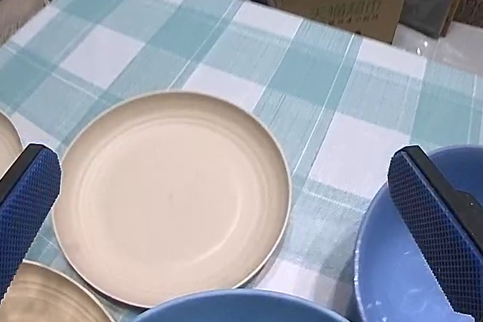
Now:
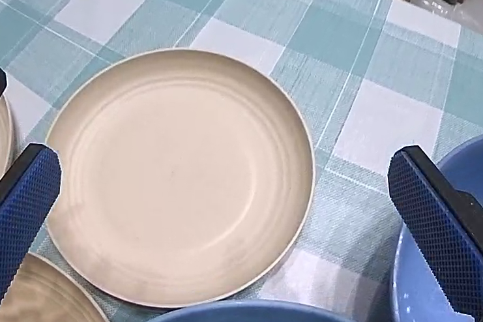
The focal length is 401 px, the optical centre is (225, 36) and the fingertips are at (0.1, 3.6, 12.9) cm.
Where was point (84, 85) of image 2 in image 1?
[89, 124]
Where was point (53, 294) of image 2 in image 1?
[57, 300]
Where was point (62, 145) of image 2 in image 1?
[70, 175]
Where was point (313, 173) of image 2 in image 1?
[290, 194]
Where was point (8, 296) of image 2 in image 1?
[9, 299]
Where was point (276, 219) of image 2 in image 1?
[259, 234]
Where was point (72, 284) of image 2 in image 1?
[76, 288]
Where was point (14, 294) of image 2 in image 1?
[16, 302]
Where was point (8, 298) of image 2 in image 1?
[8, 302]
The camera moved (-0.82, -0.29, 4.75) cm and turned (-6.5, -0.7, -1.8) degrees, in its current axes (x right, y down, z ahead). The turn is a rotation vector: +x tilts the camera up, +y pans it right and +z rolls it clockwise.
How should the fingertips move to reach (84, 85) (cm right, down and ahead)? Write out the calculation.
Match in image 1: (89, 124)
Lens distortion: too large to triangulate
Estimated depth ≈ 30.0 cm
Right of the camera ≈ -11.1 cm
Down from the camera ≈ 3.8 cm
From the fingertips = (right, down, depth) - fingertips = (-11.1, 3.8, 30.0) - (0.1, 3.6, 12.9) = (-11.2, 0.2, 17.1) cm
Between the fingers? no
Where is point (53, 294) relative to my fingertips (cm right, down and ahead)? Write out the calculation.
Match in image 1: (57, 300)
Lens distortion: too large to triangulate
Estimated depth ≈ 20.2 cm
Right of the camera ≈ -11.2 cm
Down from the camera ≈ 16.7 cm
From the fingertips = (right, down, depth) - fingertips = (-11.2, 16.7, 20.2) - (0.1, 3.6, 12.9) = (-11.3, 13.1, 7.3) cm
Between the fingers? no
